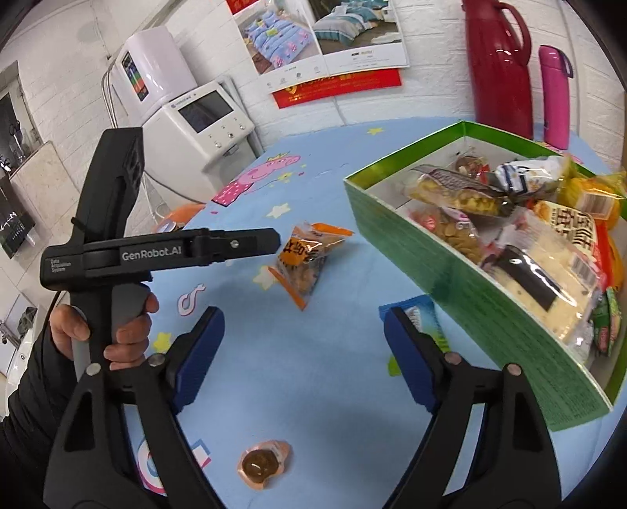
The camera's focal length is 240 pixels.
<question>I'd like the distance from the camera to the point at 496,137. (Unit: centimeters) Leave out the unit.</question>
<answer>20.0</answer>
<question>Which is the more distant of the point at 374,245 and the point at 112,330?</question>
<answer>point at 374,245</answer>
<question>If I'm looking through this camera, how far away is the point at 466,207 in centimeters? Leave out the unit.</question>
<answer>15.4</answer>
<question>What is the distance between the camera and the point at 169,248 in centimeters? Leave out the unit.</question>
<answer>10.8</answer>
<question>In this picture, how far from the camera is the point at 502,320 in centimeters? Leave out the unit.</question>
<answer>9.4</answer>
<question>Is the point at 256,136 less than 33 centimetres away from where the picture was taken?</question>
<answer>no</answer>
